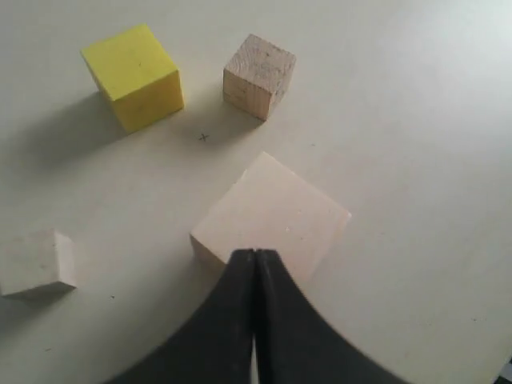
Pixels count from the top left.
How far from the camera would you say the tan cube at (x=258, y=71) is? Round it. 0.35 m.
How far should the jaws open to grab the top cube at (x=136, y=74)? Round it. 0.06 m.
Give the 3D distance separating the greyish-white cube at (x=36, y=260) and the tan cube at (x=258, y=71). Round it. 0.23 m.
